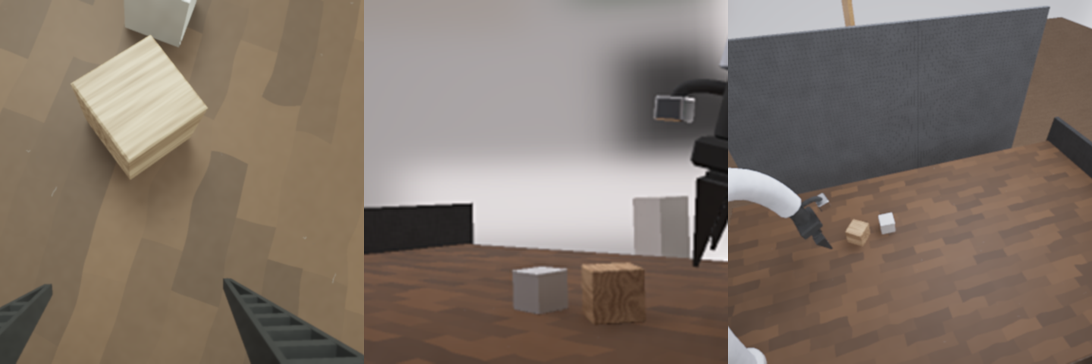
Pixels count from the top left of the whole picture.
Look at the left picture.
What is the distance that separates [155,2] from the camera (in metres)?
0.187

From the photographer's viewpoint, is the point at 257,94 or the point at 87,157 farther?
the point at 257,94

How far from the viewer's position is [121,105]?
0.151 metres

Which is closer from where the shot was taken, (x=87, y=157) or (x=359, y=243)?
(x=87, y=157)

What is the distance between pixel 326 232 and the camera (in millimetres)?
218

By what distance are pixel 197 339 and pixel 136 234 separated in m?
0.081

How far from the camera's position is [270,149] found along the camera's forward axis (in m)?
0.222

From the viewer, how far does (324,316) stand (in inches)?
8.16

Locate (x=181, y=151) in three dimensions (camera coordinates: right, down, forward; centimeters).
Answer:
(-0.1, -2.3, 21.0)

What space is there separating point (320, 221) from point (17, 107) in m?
0.238

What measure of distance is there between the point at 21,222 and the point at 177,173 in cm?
11.3

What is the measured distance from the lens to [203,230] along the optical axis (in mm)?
203

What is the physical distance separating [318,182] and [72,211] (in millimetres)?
184

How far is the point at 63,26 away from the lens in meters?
0.211

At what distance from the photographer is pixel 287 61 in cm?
23.8

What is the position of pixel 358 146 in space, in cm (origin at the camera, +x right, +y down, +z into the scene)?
(13.8, -2.8, 23.5)

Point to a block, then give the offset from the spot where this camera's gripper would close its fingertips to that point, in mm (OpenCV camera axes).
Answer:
(138,105), offset (-4, -89, 27)

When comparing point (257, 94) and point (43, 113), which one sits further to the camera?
point (257, 94)
